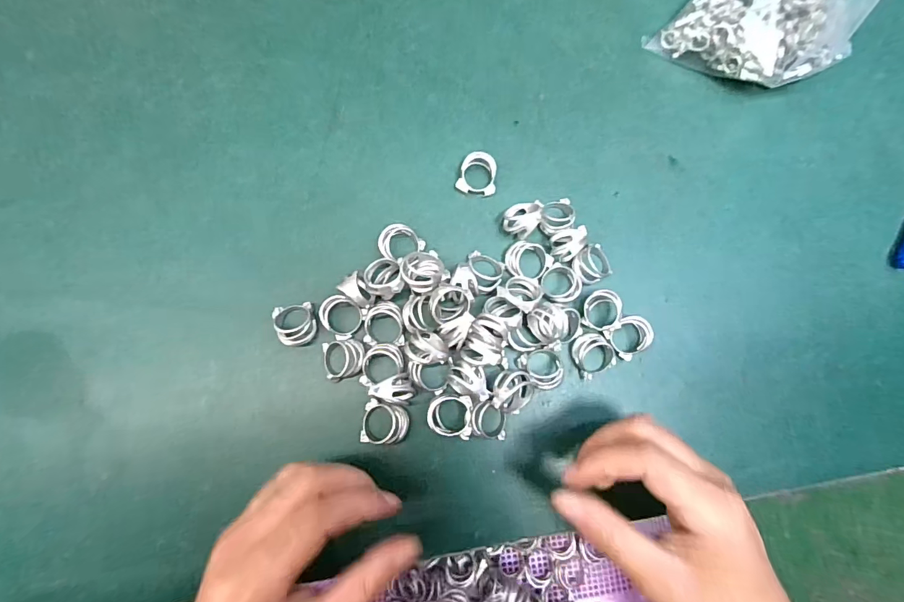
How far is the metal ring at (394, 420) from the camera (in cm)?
24.4
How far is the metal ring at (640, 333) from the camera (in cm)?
25.9
